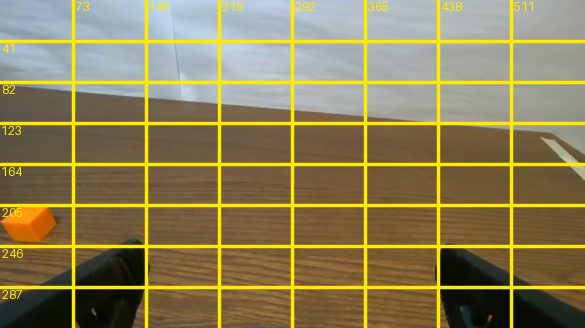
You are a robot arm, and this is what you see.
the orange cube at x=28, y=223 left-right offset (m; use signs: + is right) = -0.255
